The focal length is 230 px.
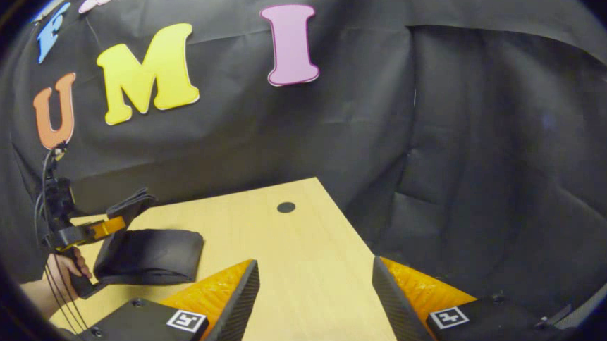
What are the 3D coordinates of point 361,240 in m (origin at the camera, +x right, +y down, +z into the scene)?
(0.137, 0.190, 0.503)

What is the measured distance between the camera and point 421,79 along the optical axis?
718 millimetres

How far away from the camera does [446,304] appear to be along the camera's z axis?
7.3 centimetres

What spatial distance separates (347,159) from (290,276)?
552 mm

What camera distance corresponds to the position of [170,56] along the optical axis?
515 mm

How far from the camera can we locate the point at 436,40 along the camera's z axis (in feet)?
1.929

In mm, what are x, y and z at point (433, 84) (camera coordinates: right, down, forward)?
(482, -370, 690)

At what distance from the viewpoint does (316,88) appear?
0.702 meters

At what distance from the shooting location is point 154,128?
59.1 cm

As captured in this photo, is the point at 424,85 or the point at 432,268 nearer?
the point at 424,85

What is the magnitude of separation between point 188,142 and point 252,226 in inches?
14.05

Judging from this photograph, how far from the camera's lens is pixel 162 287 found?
392 mm

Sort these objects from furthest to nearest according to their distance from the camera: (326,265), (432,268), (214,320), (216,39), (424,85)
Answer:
1. (432,268)
2. (424,85)
3. (216,39)
4. (326,265)
5. (214,320)

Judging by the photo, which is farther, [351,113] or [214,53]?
[351,113]

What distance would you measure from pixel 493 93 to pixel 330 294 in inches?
32.11

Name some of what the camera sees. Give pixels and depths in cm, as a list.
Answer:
- jeans (150, 256): 43.8 cm

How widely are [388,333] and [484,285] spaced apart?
80.9 cm

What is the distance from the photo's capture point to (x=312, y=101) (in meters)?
0.719
